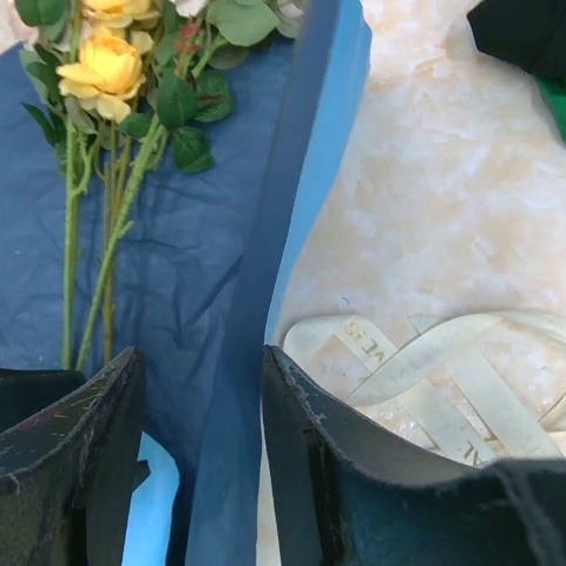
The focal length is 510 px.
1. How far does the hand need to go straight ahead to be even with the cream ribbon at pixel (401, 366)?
8.9 cm
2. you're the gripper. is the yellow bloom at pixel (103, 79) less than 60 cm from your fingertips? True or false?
true
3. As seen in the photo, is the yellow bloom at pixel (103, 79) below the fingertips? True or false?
false
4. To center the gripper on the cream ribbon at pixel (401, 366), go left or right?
right
